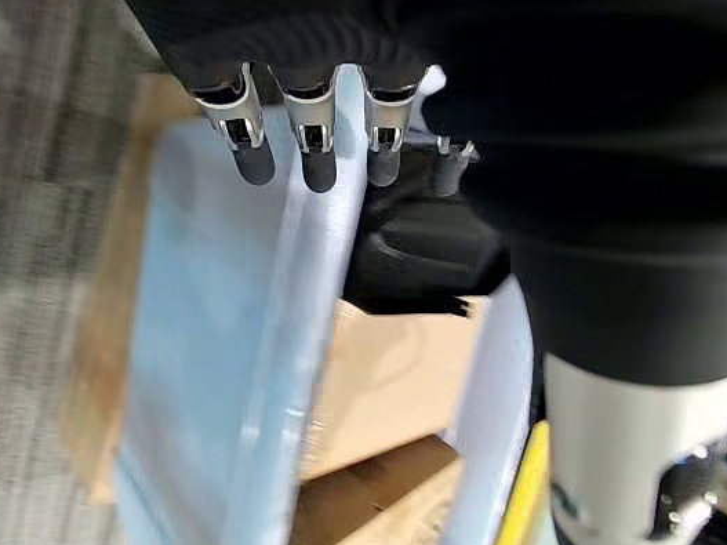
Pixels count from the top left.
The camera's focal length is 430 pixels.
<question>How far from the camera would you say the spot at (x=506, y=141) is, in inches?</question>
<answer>2.4in, roughly.</answer>
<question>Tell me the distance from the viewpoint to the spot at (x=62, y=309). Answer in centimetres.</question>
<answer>About 51.5cm from the camera.</answer>
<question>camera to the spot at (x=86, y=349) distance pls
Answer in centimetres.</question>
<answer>51.8cm or so.</answer>
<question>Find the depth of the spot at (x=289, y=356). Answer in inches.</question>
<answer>8.3in.</answer>
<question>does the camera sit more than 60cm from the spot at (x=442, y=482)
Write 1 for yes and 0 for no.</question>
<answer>0</answer>
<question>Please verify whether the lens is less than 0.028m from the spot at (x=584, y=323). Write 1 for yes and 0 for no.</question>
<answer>0</answer>
